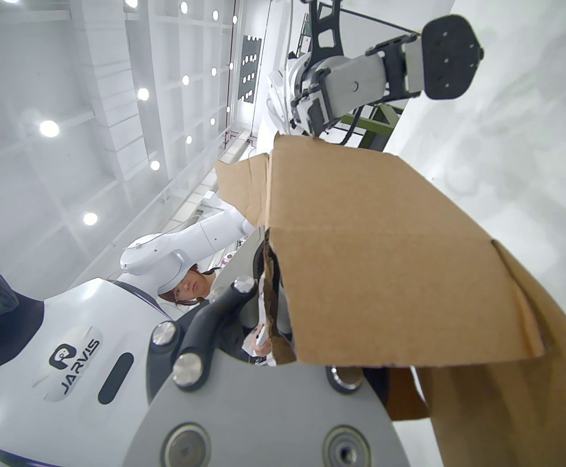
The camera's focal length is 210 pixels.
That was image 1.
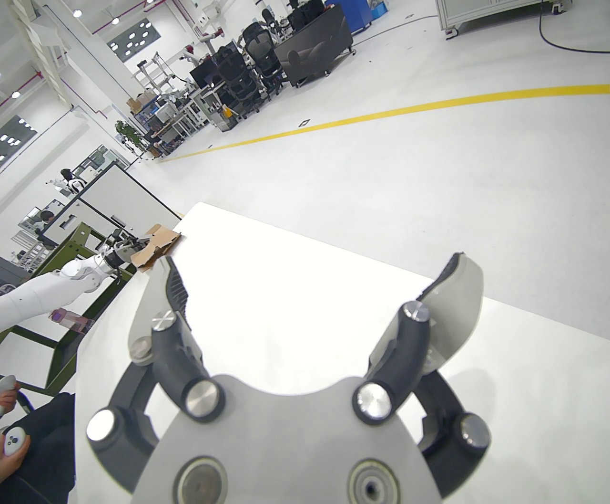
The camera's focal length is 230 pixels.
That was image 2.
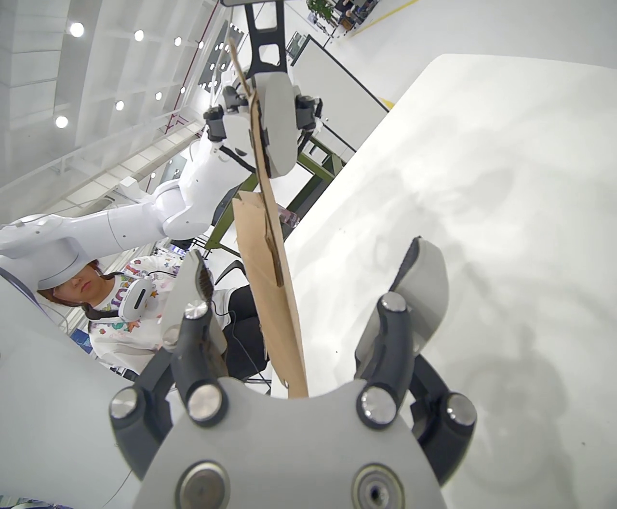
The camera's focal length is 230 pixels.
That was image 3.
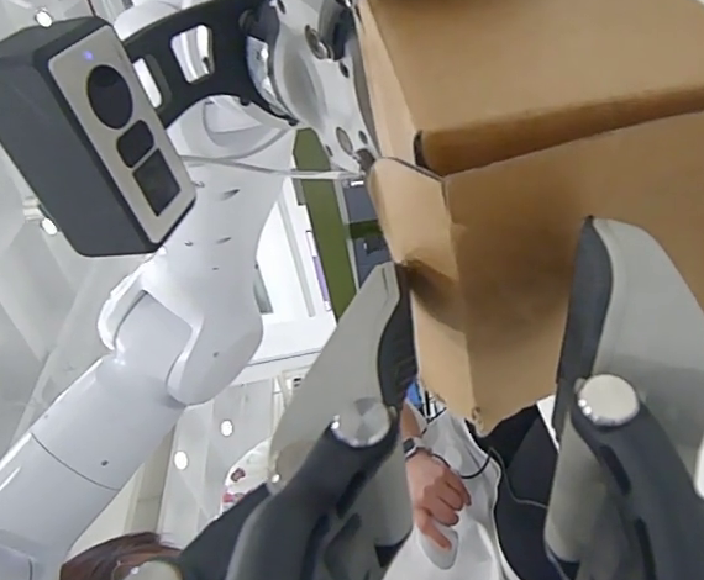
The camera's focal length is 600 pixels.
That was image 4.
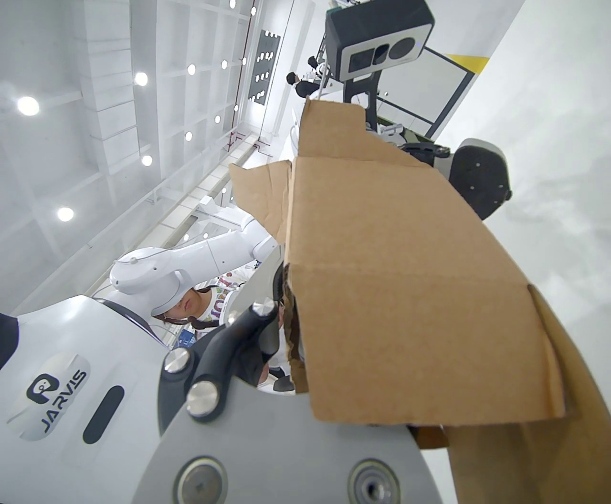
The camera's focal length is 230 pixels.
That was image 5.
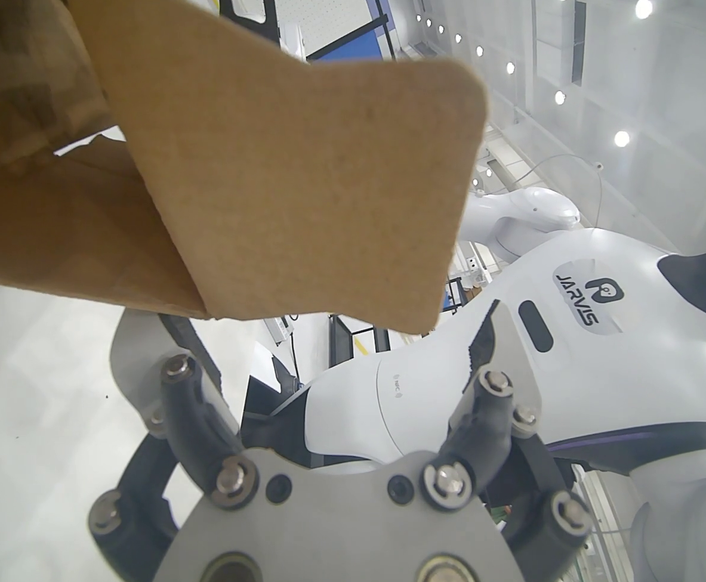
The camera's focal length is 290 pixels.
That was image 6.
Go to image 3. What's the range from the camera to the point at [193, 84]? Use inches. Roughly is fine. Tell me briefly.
Around 223 inches.

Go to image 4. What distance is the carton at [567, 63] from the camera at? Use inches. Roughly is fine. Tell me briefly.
Its depth is about 4 inches.

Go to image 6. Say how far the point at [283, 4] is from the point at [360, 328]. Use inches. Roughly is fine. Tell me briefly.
Roughly 111 inches in a straight line.

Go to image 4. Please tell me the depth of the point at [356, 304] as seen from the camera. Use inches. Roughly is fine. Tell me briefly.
Roughly 5 inches from the viewpoint.

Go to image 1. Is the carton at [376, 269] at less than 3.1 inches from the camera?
yes

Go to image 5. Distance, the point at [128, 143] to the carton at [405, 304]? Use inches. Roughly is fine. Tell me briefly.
Just about 220 inches.

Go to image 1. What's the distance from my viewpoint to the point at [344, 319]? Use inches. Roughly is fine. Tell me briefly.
Maybe 2 inches.

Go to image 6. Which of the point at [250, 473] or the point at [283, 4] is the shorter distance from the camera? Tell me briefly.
The point at [250, 473] is closer.

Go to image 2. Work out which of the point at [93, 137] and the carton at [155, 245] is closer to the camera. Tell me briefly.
Should be the carton at [155, 245].

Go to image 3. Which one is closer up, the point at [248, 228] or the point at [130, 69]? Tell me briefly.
It looks like the point at [248, 228] is nearer.

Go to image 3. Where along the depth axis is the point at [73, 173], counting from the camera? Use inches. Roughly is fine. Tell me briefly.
172 inches or so.

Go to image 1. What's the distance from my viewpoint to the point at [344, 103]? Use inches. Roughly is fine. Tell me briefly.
It's about 8 inches away.

